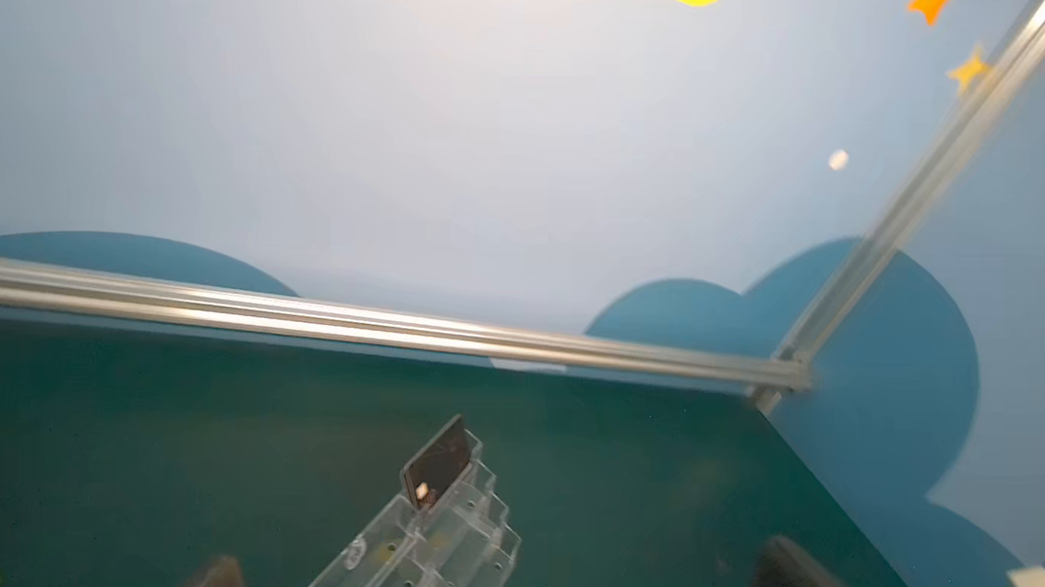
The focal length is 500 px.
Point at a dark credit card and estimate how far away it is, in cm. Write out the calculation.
Location: (442, 459)
Edge pixels: (407, 497), (466, 437)
Size in the image = √((466 - 407)² + (497 - 437)²) = 84 px
True size ≈ 7.3 cm
Depth = focal length × true size / size in the image = 500 × 7.3 / 84 = 43.5 cm
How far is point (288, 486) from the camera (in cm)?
45.3
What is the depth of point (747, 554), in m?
0.58
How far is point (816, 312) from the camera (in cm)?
80.5
